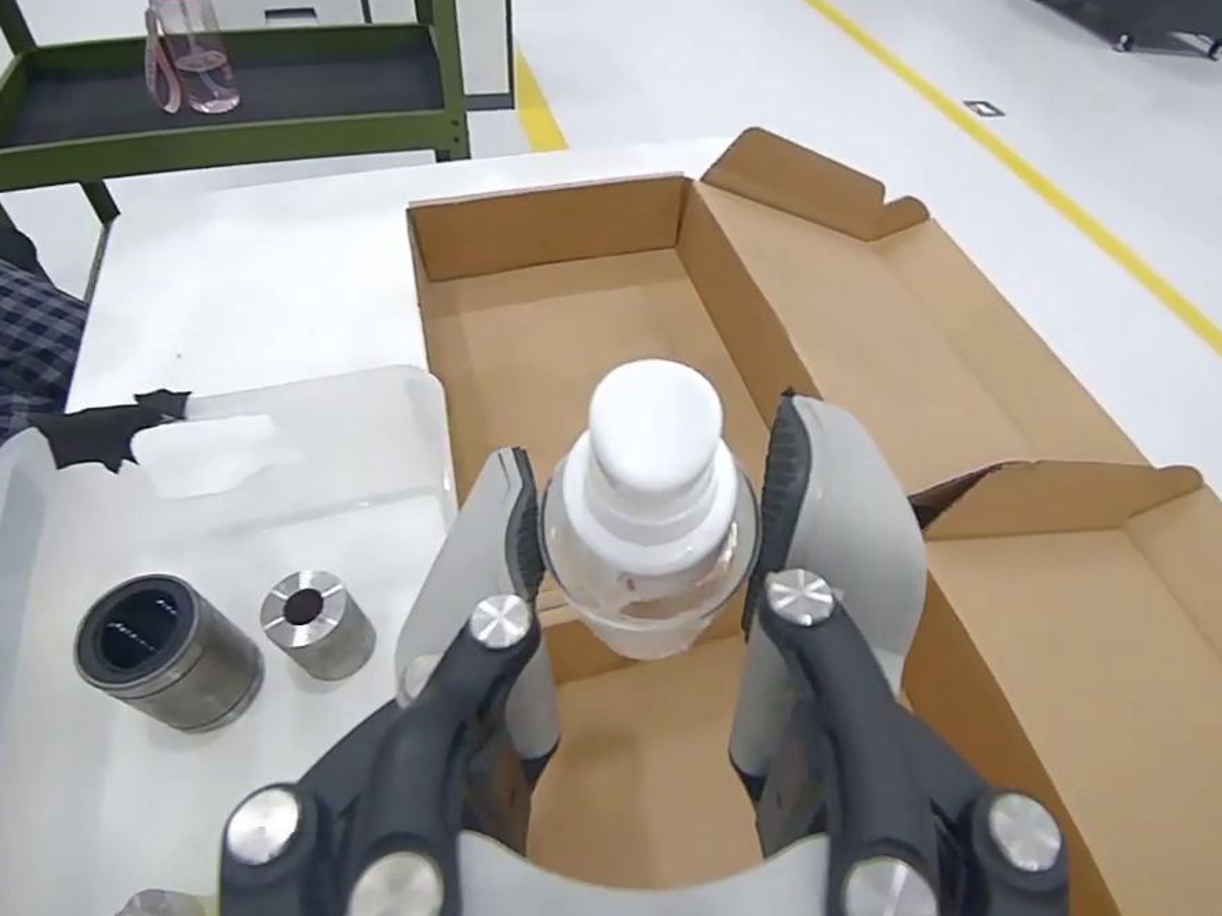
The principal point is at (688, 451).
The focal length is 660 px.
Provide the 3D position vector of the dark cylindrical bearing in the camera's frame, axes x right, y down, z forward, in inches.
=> [-8.2, 3.2, 10.6]
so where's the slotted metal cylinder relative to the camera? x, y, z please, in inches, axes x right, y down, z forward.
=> [-6.3, 3.0, 11.8]
